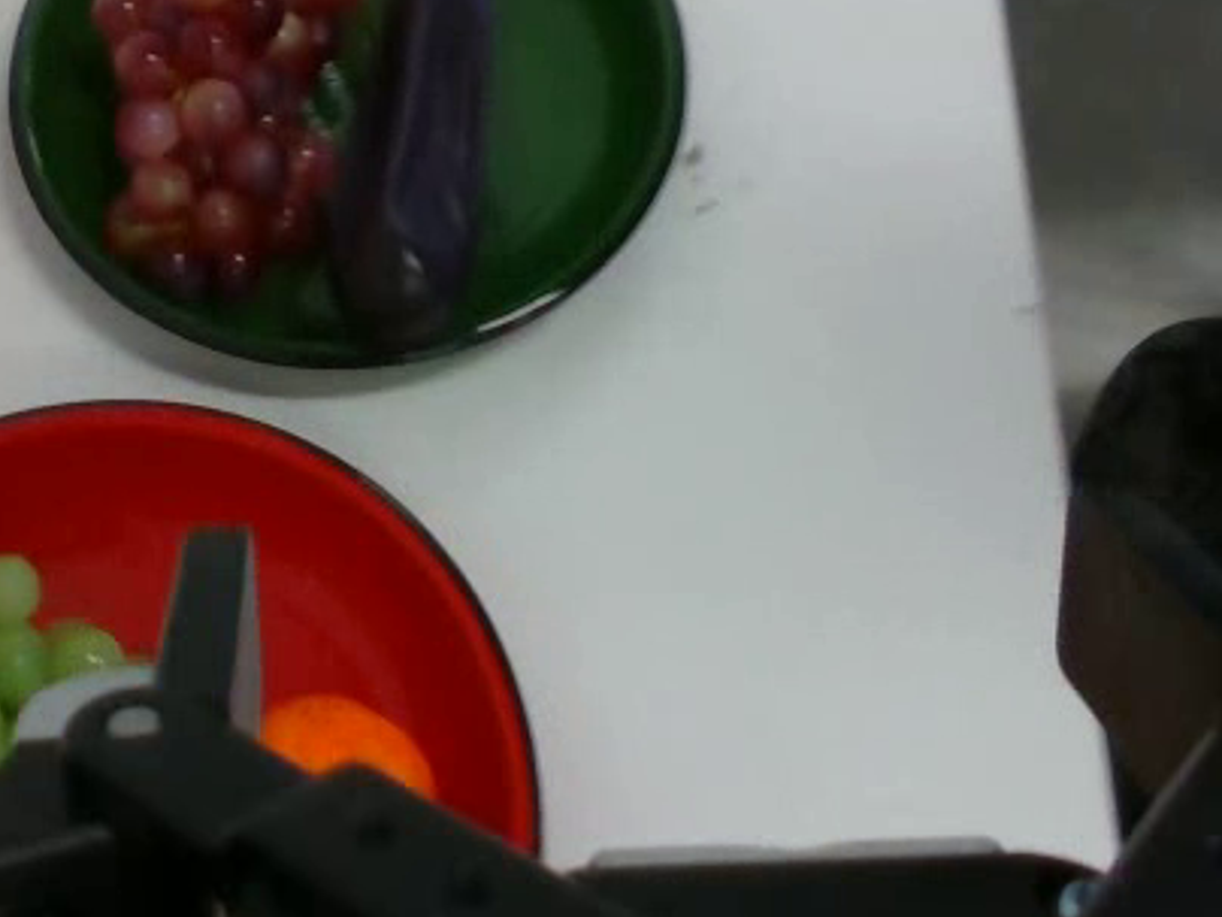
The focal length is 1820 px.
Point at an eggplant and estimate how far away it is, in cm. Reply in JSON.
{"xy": [406, 201], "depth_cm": 54.5}
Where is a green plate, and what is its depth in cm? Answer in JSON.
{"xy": [588, 77], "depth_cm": 62.3}
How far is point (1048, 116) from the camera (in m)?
1.282
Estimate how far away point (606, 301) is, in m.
0.591
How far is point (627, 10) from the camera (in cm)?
61.9
